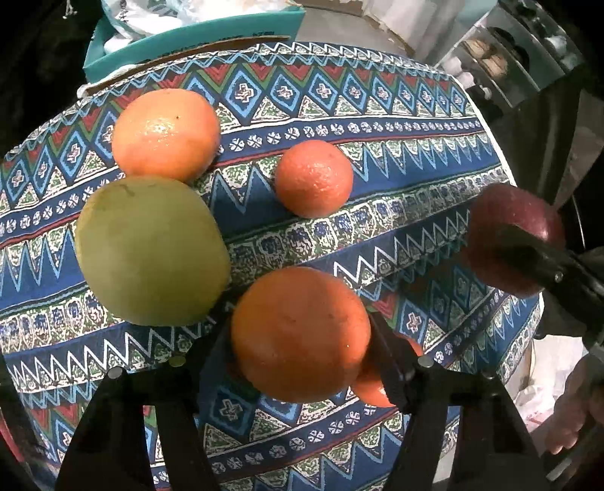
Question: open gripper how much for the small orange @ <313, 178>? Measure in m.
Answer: approx. 0.044 m

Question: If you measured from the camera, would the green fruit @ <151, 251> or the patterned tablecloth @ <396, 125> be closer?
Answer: the green fruit

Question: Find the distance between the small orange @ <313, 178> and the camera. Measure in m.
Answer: approx. 0.117 m

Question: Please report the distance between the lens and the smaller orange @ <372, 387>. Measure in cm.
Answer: approx. 10.1 cm

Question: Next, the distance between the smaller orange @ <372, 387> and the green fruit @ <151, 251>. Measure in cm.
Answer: approx. 11.8 cm

